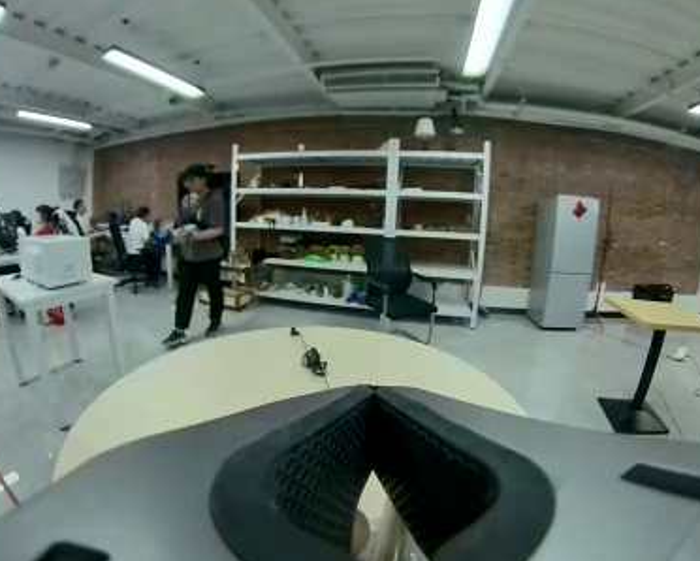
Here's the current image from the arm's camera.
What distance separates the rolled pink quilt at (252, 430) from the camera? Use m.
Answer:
rolled pink quilt not found
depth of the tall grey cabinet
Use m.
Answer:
2.57
